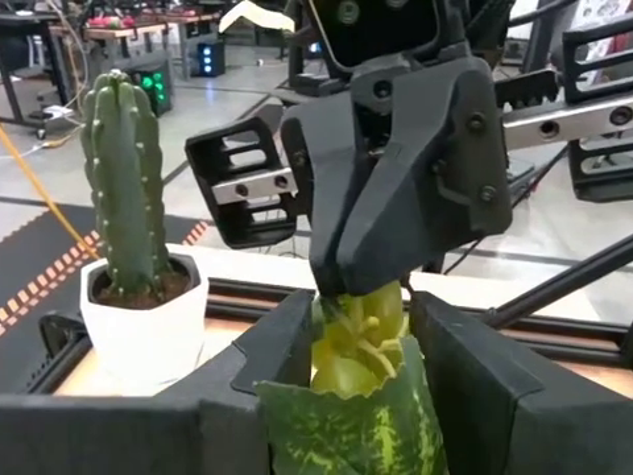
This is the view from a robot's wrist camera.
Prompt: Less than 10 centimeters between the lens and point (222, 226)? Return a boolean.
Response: false

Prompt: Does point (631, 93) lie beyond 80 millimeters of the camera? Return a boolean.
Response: true

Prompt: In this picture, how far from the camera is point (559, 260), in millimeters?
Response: 2375 millimeters

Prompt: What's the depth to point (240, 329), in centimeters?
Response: 61.3 centimeters

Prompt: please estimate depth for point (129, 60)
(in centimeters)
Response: 488.1 centimeters

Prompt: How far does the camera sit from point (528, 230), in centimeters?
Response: 268.1 centimeters

